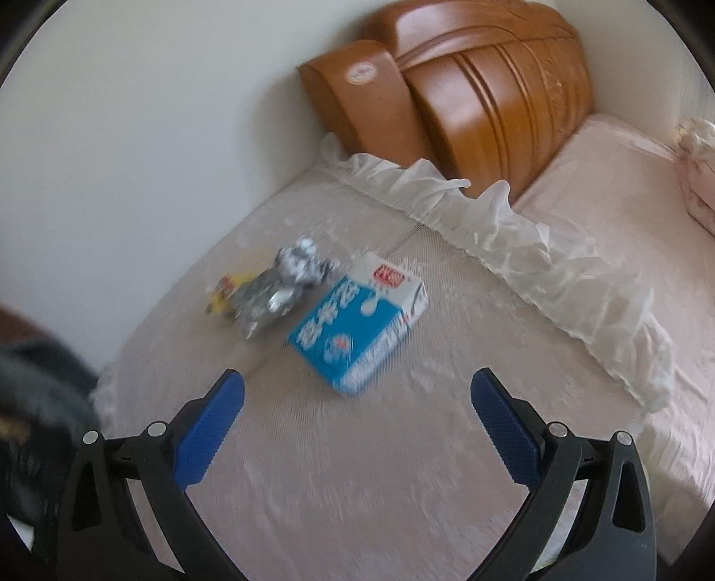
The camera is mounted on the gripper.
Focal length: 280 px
The true width of the blue milk carton is 0.07 metres.
distance from the wooden headboard at pixel x=475, y=87 to the blue milk carton at pixel x=376, y=303 is roughly 0.52 metres
At full length, the blue milk carton measures close to 0.10 metres.
The camera depth at the wooden headboard is 0.40 metres.
